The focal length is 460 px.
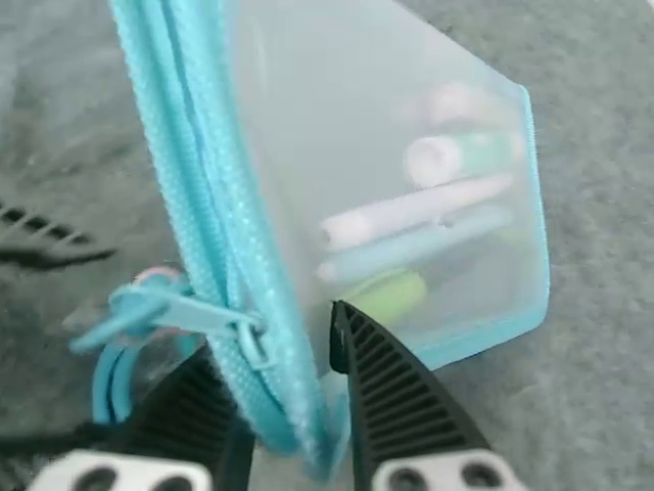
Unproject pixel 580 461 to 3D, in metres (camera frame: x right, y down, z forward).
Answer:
(0.122, 0.107, 0.230)

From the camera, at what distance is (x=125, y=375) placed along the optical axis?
0.180 metres

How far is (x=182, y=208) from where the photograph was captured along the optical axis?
0.086m

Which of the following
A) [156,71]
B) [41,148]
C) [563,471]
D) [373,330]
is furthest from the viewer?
[563,471]

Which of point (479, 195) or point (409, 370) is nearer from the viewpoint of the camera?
point (409, 370)

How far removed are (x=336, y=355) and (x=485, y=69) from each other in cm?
21.1

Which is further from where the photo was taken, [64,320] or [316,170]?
[316,170]

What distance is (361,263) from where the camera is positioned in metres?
0.192

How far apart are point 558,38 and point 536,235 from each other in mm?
135

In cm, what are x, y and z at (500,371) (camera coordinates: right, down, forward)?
(8.1, 6.2, 22.8)

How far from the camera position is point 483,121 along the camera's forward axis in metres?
0.243

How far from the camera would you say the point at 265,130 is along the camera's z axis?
0.686 feet

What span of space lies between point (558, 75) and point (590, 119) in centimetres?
3.3

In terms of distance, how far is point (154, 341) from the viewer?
0.613 ft

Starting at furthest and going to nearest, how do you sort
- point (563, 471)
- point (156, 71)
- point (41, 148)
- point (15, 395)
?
1. point (563, 471)
2. point (41, 148)
3. point (15, 395)
4. point (156, 71)

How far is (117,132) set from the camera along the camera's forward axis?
0.658 ft

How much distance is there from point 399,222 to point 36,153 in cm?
15.4

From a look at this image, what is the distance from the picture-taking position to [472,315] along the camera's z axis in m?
0.219

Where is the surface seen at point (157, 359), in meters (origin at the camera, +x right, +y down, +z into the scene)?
(-0.072, 0.046, 0.186)

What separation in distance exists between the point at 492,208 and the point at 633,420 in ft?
0.449

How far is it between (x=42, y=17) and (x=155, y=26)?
0.530 ft

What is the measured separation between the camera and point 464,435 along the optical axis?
0.082m

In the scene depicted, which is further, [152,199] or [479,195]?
[479,195]
